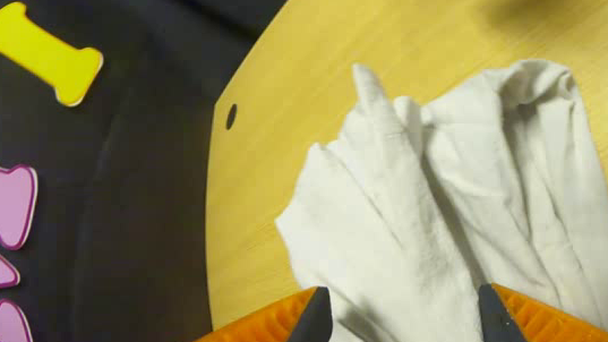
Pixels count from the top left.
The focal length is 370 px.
<question>Between the point at (557, 44) and the point at (135, 84), which is at greater depth?</question>
<answer>The point at (135, 84).</answer>
<question>Camera-to-point at (534, 26) range?</question>
<answer>17.9cm.</answer>
<question>does the point at (260, 221) exceed 100cm in distance from the camera
(yes/no)</question>
<answer>No.</answer>
<question>What depth does the camera see the point at (553, 334) at?</question>
<answer>8.1cm.</answer>
<question>Work out how far the point at (332, 11) is from the camera's viewpoint.</question>
<answer>44.9cm.</answer>
